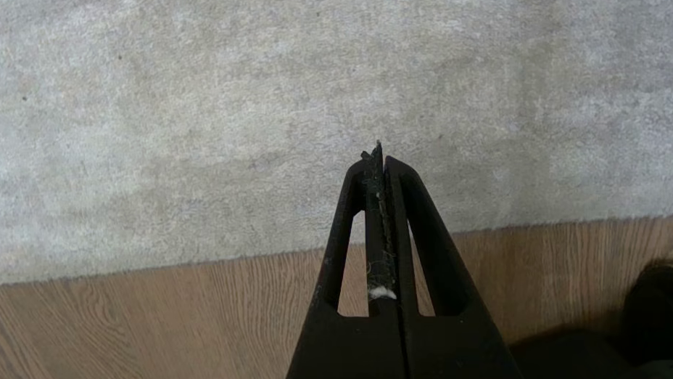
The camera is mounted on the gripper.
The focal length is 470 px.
**Is pixel (523, 7) in excess of 11 inches from the lens?
(a) Yes
(b) No**
(a) Yes

**Which lies at the greater depth: pixel (88, 157) or pixel (595, 21)?
(a) pixel (595, 21)
(b) pixel (88, 157)**
(b) pixel (88, 157)

**What's the straight distance from pixel (595, 21) over to pixel (227, 156)?
(a) 8 inches
(b) 14 inches
(c) 27 inches**
(b) 14 inches

**How far off is pixel (576, 293) from whoever took this picture?
(a) 46 inches
(b) 21 inches
(c) 208 inches
(d) 97 inches**
(b) 21 inches

**what is distance of pixel (613, 263) to the camera
(a) 6 inches
(b) 21 inches
(c) 11 inches**
(b) 21 inches

**What depth does the camera see pixel (227, 156) at?
(a) 46 inches
(b) 12 inches
(c) 19 inches
(d) 30 inches**
(c) 19 inches

**Give the depth of pixel (562, 333) relative to the camera.
(a) 22 inches
(b) 14 inches**
(a) 22 inches

